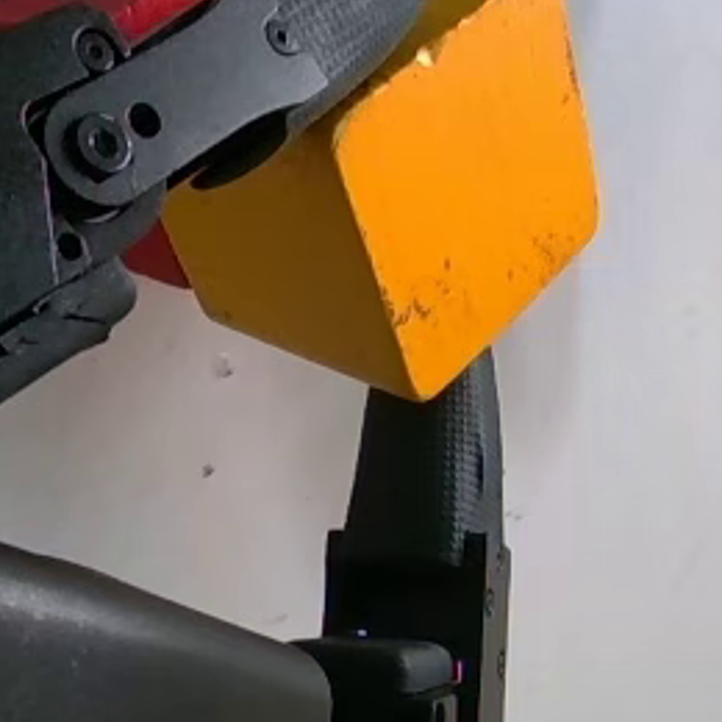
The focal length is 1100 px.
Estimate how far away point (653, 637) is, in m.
0.42
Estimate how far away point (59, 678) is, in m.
0.07
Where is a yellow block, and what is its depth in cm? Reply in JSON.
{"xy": [379, 251], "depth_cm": 12.6}
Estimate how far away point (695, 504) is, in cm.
40.9
